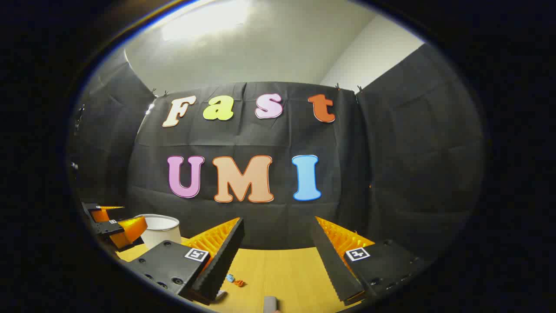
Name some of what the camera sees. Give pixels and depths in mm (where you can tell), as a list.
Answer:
- desktop (282, 269): 452 mm
- garbage bin (160, 230)

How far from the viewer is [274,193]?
73.4 centimetres

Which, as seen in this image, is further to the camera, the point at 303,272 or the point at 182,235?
the point at 182,235

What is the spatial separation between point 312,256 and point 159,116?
1.545 m

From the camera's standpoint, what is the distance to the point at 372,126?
839 millimetres

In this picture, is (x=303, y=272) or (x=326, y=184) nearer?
(x=303, y=272)

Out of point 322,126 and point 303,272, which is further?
point 322,126

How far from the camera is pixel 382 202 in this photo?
68.4 cm

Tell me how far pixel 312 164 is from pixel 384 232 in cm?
67.8

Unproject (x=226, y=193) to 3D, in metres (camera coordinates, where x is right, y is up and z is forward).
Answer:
(-0.254, -0.138, 0.721)

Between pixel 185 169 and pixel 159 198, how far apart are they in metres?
0.320

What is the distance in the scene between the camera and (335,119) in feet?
2.906

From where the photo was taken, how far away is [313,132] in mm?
837

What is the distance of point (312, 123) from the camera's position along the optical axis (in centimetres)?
85.2

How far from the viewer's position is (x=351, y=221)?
72.7 cm

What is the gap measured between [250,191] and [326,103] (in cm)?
88.8

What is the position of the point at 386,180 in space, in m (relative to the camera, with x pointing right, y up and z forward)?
(0.697, -0.073, 0.688)

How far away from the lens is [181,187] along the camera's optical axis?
0.727 meters
